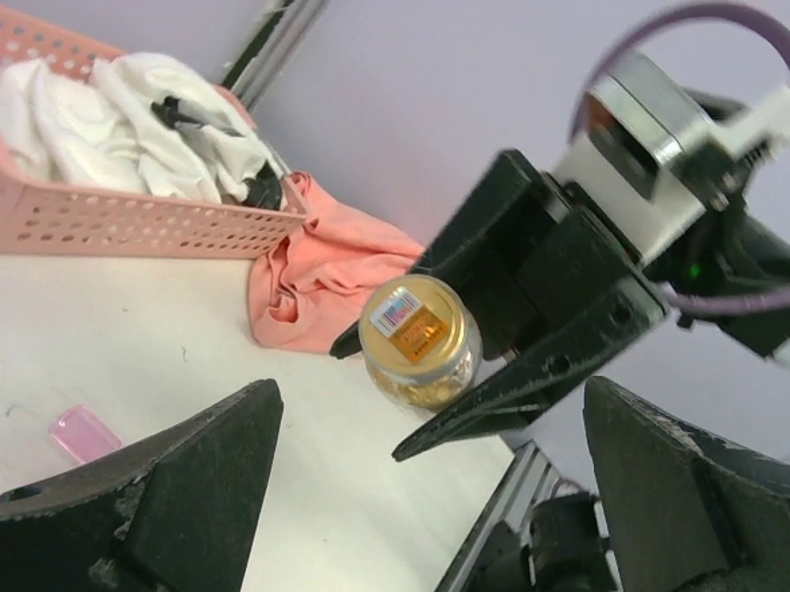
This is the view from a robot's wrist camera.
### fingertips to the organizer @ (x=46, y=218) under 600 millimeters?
Yes

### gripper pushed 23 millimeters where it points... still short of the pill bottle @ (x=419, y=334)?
Yes

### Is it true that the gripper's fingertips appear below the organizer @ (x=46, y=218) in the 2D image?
Yes

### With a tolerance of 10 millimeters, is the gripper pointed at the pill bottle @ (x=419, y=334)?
No

